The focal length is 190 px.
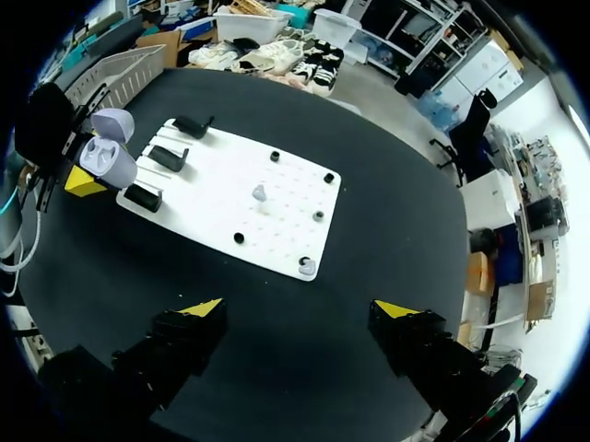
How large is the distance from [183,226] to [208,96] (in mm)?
254

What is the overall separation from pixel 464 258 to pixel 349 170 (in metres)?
0.35

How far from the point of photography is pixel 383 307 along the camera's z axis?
9.7cm

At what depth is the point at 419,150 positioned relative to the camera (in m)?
1.63

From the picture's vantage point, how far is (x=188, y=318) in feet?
0.24

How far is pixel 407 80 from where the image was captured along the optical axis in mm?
1767

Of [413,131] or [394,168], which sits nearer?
[394,168]

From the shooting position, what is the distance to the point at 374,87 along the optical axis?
69.88 inches

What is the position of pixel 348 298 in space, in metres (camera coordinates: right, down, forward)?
(0.064, 0.089, 0.240)

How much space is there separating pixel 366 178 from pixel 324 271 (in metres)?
0.17

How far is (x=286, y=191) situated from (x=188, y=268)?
15.5cm

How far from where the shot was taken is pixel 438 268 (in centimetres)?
30.1

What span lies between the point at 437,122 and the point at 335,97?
5.489 ft

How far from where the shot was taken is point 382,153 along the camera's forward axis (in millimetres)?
329

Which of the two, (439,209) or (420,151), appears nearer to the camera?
(439,209)

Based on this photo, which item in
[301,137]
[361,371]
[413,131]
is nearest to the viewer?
[361,371]

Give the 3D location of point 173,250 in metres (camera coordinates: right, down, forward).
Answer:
(-0.151, 0.023, 0.199)

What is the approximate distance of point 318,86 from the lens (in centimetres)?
62.4

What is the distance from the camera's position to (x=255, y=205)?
23.1 cm

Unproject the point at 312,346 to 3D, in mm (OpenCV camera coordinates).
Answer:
(16, 145, 213)

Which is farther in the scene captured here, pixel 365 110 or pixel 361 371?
pixel 365 110

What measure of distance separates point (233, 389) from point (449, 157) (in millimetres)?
2863

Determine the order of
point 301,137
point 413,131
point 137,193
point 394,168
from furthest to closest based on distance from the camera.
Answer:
1. point 413,131
2. point 394,168
3. point 301,137
4. point 137,193
